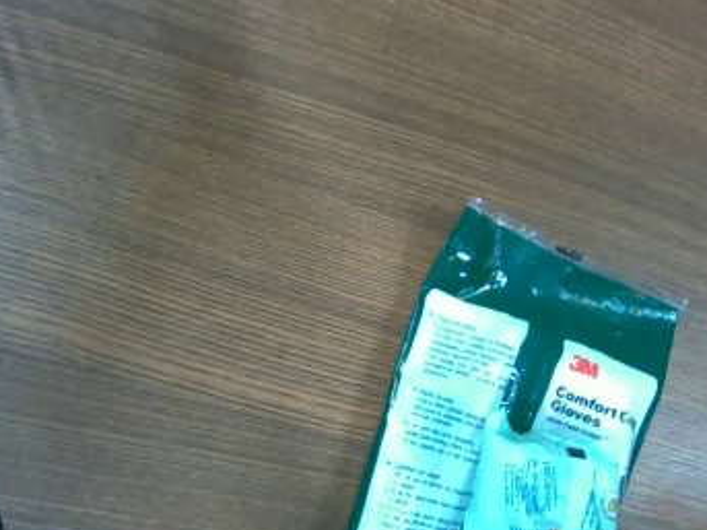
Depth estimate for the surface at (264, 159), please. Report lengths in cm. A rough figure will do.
30 cm
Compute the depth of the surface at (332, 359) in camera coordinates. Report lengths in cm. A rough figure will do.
30 cm
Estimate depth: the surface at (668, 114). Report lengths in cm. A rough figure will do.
35 cm
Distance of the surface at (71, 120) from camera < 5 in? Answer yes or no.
No
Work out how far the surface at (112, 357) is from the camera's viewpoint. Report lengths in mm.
278 mm
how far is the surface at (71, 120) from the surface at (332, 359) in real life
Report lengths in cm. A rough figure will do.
15 cm
